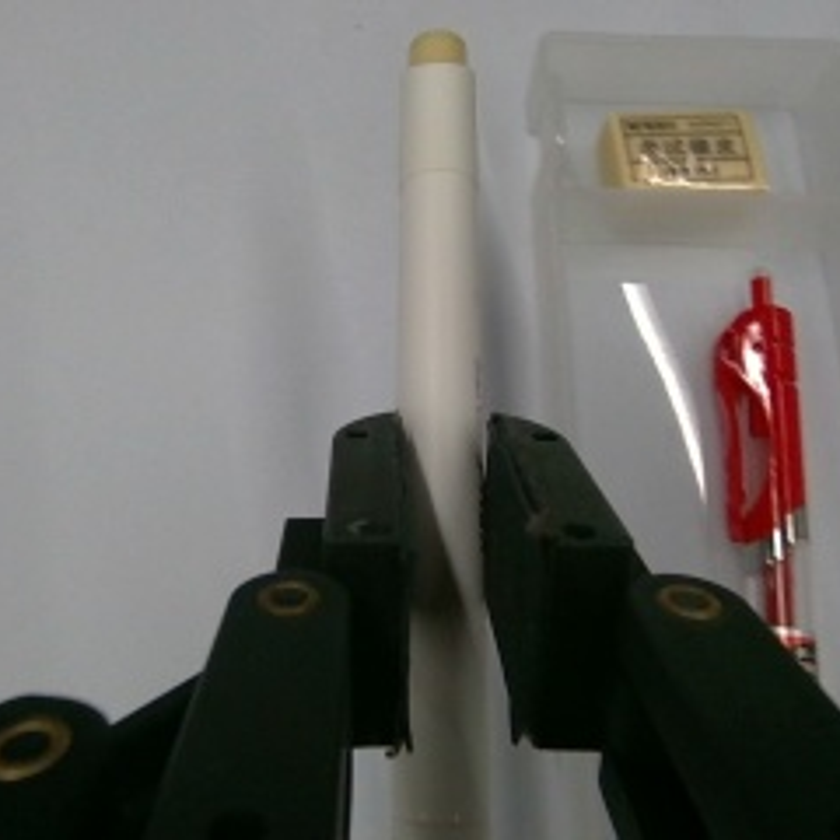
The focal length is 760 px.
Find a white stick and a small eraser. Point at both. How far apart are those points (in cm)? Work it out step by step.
White stick: pixel (442, 771), depth ≈ 8.7 cm
Small eraser: pixel (691, 148), depth ≈ 17.0 cm
Gap in the image plane ≈ 12.0 cm
Depth gap = 17.0 − 8.7 = 8.3 cm
Total distance = √(gap in the image plane² + depth gap²) = √(12.0² + 8.3²) = 14.6 cm
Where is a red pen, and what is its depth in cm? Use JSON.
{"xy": [757, 376], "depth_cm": 15.7}
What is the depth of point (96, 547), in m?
0.153
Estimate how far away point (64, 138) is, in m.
0.185
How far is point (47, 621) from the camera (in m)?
0.149
